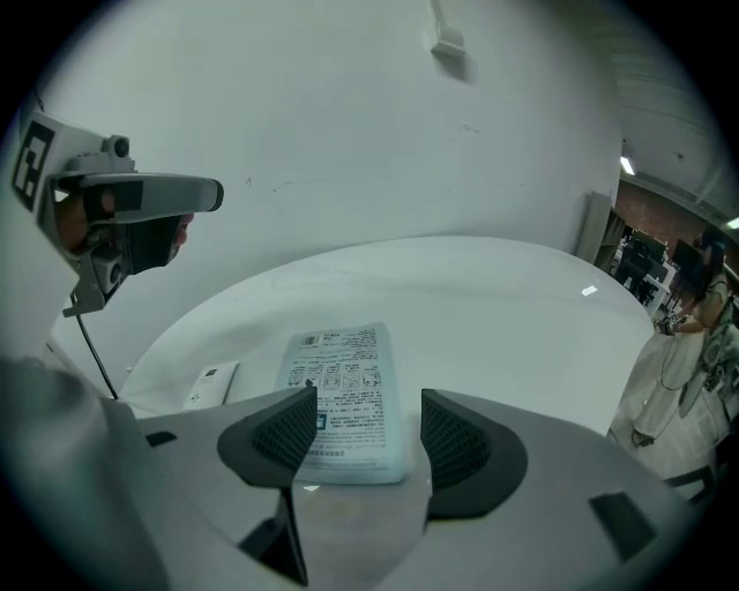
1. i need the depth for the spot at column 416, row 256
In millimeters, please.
~378 mm.
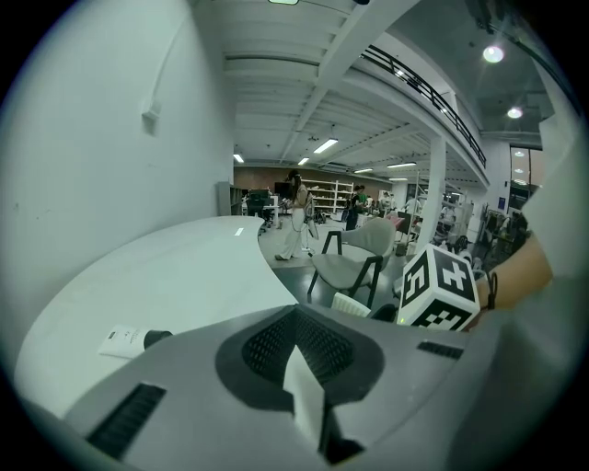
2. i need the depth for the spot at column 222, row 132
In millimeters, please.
~1382 mm.
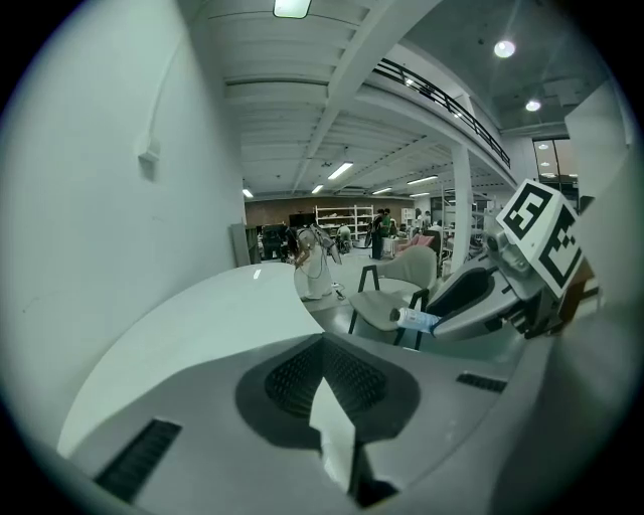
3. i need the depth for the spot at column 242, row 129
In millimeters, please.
~1810 mm.
